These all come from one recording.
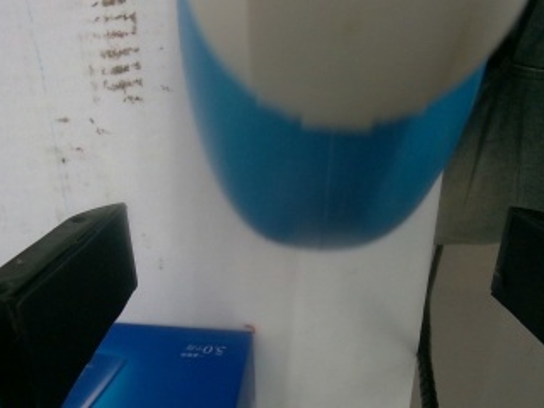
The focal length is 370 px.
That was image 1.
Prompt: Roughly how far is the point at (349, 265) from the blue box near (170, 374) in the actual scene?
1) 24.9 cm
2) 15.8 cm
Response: 2)

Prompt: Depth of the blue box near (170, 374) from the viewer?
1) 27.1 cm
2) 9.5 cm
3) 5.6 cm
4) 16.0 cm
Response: 1)

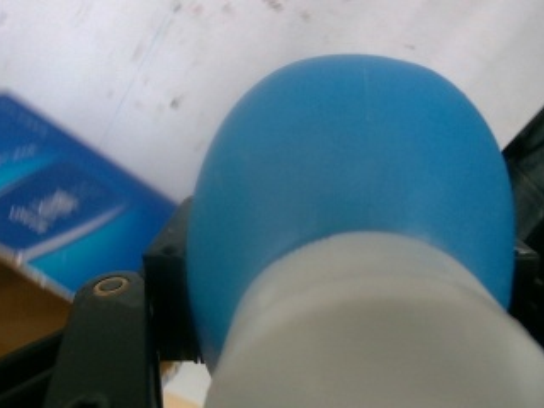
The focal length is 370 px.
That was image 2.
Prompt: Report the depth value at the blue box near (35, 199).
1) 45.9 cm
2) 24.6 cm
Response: 2)

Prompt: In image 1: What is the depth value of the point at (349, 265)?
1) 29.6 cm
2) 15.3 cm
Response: 1)

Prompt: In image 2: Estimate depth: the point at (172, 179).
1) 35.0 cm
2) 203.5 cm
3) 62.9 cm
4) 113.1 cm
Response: 1)

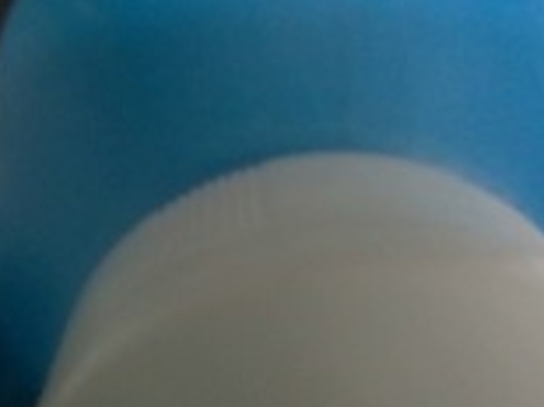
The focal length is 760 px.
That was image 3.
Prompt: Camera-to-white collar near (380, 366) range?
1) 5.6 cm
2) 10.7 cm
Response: 1)

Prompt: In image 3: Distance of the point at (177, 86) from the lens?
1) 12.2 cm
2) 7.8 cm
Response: 2)

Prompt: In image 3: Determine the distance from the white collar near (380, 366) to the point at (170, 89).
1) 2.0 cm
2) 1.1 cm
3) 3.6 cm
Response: 3)

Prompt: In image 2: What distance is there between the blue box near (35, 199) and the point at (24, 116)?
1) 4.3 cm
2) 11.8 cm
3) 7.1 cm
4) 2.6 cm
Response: 2)

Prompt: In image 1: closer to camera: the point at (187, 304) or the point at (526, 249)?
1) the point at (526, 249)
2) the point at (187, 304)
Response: 1)

